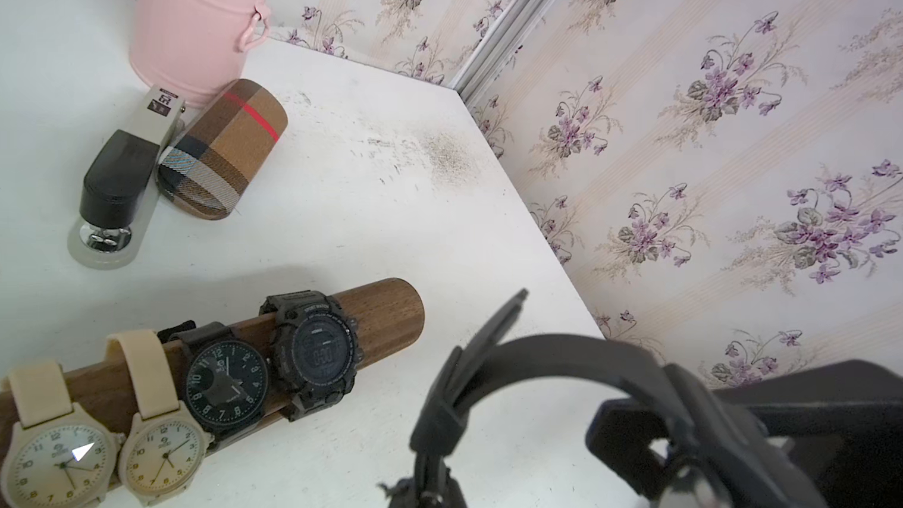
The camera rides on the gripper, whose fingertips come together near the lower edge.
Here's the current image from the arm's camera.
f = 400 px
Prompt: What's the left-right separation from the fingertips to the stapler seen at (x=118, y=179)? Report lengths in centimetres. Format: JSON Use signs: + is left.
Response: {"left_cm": 19}

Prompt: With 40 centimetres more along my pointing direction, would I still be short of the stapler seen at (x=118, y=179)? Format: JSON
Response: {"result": false}

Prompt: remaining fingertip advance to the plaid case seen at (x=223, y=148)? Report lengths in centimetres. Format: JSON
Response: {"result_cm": 27}

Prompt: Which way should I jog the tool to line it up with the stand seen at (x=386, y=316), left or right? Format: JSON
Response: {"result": "left"}

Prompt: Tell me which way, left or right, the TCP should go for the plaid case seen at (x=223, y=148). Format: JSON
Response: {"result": "left"}

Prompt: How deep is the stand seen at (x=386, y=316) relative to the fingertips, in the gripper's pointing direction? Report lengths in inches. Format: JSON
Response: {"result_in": 7}

